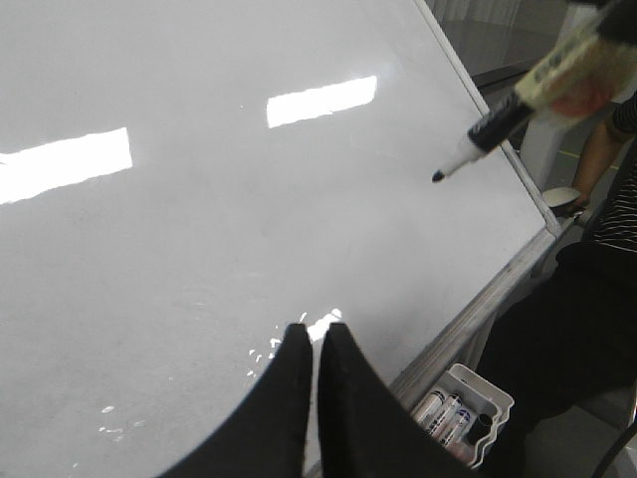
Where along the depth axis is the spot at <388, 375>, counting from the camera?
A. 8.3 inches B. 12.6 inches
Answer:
B
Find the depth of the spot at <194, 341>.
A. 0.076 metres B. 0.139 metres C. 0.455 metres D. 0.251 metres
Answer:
D
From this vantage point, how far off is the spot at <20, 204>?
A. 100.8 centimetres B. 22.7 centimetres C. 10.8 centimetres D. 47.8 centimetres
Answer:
B
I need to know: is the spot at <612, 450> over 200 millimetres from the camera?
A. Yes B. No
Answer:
A
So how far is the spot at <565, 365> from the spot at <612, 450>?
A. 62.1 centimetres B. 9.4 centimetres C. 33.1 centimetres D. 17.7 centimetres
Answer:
A
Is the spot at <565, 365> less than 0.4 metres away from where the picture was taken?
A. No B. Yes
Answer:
A
